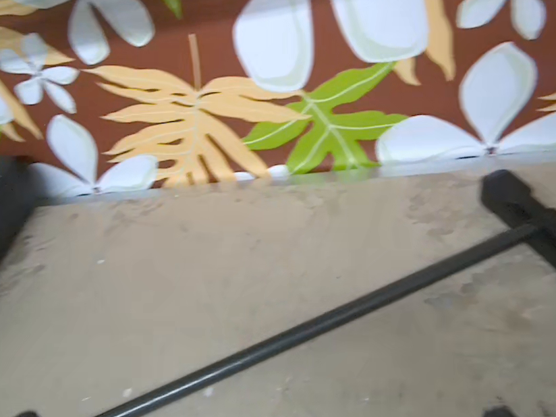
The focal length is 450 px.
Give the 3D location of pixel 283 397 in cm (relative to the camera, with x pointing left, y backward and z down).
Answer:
(-0.3, -34.3, 12.8)

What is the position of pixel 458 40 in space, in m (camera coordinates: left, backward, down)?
(-0.168, -0.424, -0.147)

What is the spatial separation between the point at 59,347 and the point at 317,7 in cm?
38.4

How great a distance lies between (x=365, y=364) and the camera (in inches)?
13.65

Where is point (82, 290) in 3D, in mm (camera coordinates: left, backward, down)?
(205, -471, 78)

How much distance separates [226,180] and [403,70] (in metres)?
0.248

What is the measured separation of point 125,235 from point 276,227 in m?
0.181

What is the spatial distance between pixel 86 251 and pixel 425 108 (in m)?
0.400

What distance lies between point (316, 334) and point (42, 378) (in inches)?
9.73

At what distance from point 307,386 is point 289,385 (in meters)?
0.014

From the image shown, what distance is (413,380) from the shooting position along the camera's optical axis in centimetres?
33.0

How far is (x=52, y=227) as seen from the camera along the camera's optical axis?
1.844ft

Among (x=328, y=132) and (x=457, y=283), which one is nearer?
(x=457, y=283)

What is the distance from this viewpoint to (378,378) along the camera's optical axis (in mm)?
338

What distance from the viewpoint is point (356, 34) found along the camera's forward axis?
43.3 centimetres

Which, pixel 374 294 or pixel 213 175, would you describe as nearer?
pixel 374 294

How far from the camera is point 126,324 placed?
427mm

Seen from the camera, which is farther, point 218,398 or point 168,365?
point 168,365

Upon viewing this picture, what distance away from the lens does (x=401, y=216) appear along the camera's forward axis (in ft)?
1.442

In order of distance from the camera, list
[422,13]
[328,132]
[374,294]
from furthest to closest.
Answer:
[328,132], [422,13], [374,294]

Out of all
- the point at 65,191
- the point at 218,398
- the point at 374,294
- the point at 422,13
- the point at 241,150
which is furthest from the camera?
the point at 65,191

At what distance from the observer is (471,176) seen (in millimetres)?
456

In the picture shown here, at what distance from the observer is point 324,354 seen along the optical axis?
1.181 feet
